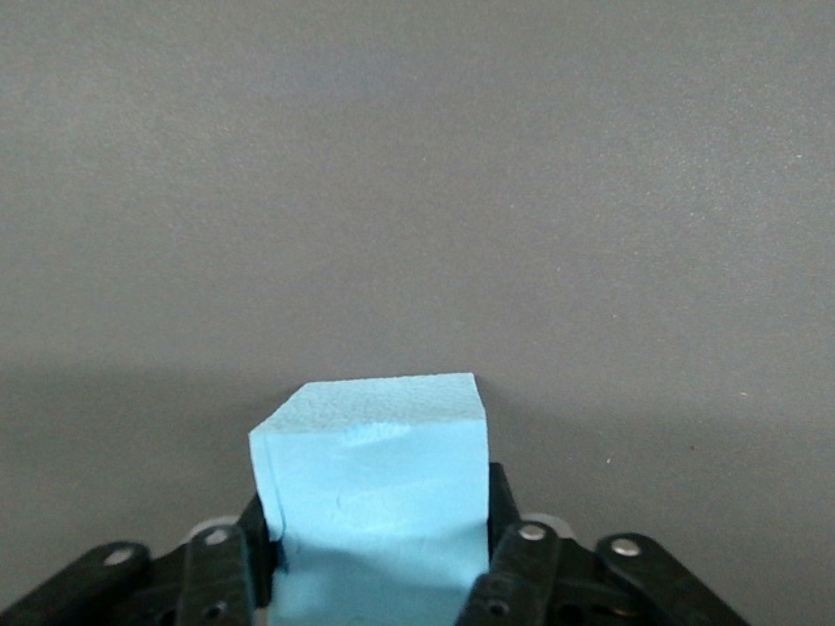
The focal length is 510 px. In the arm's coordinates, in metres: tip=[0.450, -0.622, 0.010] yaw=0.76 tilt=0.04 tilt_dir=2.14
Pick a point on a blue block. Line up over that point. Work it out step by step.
Blue block: pixel (372, 476)
Spot straight below the gripper: (389, 509)
Gap right in the image ~ -0.002 m
Gap up in the image ~ 0.025 m
Image right, in the arm's axes = (cos(yaw), sin(yaw)) = (cos(0.76), sin(0.76)) = (0.725, 0.689)
Image up, in the arm's axes = (-sin(yaw), cos(yaw)) = (-0.689, 0.725)
Move = gap right * image right + gap up * image up = -0.002 * (0.725, 0.689) + 0.025 * (-0.689, 0.725) = (-0.019, 0.017) m
Goal = tip + move = (0.450, -0.622) + (-0.019, 0.017) = (0.431, -0.605) m
Distance to move = sqrt((-0.019)**2 + 0.017**2) = 0.025 m
Lined up before the move (within 0.02 m)? 0.025 >= 0.02, so no
